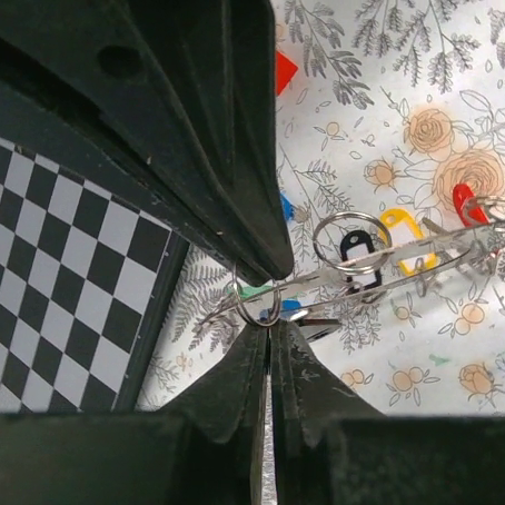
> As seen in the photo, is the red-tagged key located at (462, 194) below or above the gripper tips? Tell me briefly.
In the photo, the red-tagged key located at (462, 194) is above the gripper tips.
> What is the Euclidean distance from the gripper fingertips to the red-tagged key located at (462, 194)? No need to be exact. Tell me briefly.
187 mm away.
